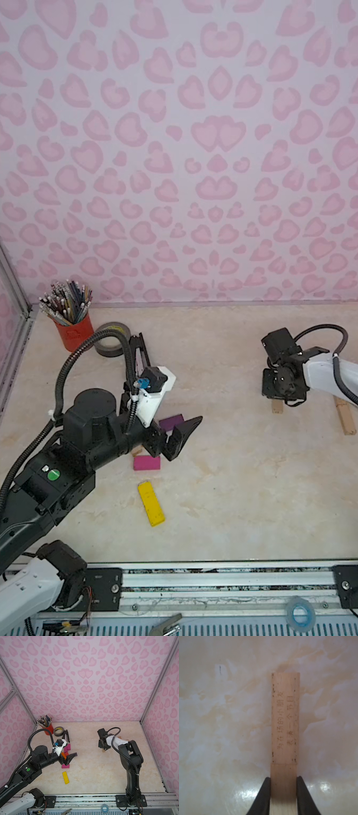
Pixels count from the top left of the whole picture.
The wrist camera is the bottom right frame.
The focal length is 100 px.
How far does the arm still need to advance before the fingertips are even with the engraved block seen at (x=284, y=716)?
The engraved block seen at (x=284, y=716) is 1.8 centimeters ahead.
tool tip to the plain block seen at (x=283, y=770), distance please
About 1.6 centimeters.
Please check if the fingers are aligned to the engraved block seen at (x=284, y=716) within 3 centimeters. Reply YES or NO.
NO
